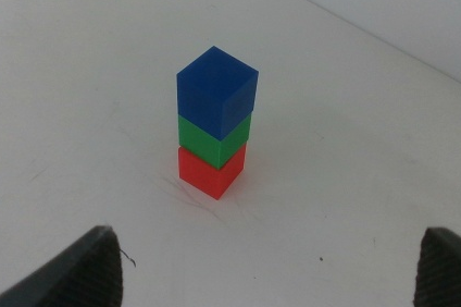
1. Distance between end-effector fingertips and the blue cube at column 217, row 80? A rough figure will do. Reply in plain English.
The blue cube at column 217, row 80 sits 31cm from the gripper's fingertips.
